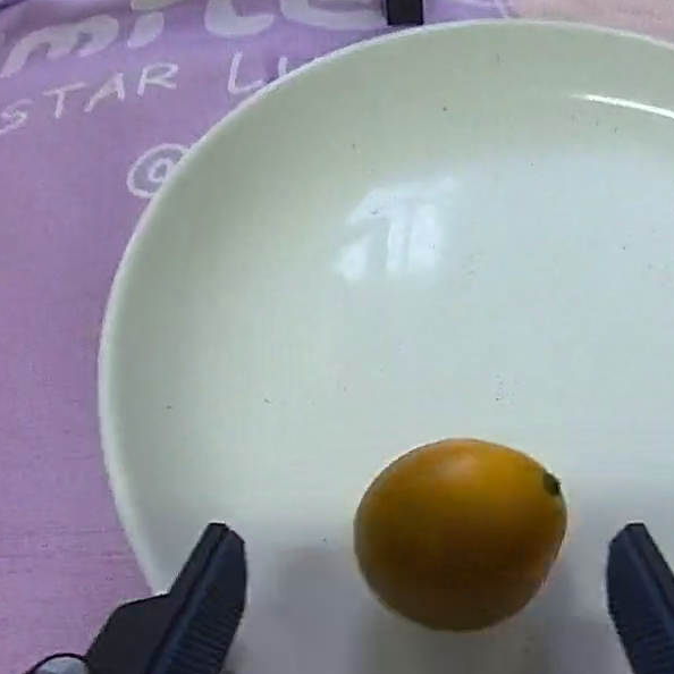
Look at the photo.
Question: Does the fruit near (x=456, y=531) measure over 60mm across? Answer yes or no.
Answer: no

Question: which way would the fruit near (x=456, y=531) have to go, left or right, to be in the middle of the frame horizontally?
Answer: left

